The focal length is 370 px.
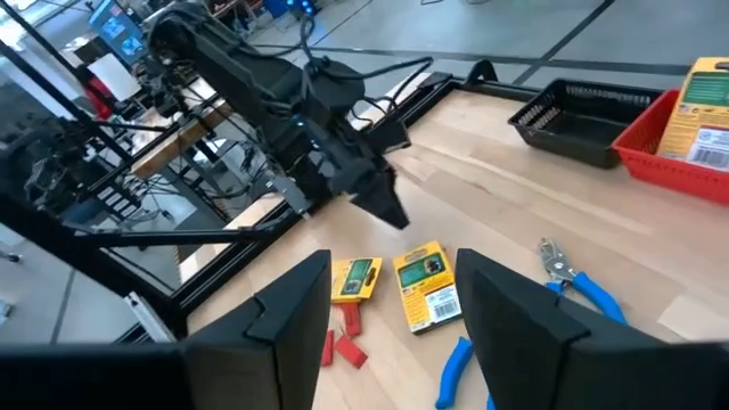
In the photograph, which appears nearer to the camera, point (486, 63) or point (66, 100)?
point (486, 63)

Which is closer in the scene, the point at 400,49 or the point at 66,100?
the point at 66,100

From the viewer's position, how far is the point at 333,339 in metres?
0.49

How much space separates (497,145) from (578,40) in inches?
90.49

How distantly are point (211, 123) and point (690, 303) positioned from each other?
184.6 cm

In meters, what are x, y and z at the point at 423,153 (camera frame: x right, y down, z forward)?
(0.114, -0.093, 0.697)

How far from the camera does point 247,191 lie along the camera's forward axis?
105.42 inches

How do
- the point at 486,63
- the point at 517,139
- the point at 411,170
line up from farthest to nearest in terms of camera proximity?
the point at 486,63
the point at 411,170
the point at 517,139

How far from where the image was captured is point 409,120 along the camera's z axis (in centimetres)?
78.4

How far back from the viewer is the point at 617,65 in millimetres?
2009

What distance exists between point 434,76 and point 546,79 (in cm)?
172.8

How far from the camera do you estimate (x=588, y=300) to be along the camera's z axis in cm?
37.8

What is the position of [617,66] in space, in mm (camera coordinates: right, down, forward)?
(1399, -744, 2009)

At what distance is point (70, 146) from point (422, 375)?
220.9 centimetres

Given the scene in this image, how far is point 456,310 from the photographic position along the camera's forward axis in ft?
1.41

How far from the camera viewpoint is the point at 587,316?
0.07m

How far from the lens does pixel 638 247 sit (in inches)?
15.31

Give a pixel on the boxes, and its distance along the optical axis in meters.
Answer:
(425, 284), 0.476 meters
